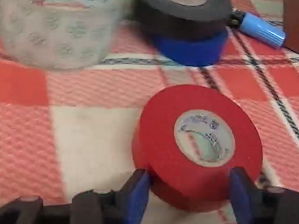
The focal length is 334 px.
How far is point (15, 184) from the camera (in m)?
0.140
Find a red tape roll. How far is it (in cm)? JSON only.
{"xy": [197, 138], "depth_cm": 16.4}
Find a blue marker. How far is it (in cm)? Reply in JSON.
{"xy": [262, 30], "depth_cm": 28.5}
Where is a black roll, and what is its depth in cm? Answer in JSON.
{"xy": [181, 3], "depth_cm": 23.2}
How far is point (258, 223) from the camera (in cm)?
9.9
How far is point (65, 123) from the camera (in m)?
0.174
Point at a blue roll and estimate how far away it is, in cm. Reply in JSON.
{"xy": [192, 47], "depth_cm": 23.4}
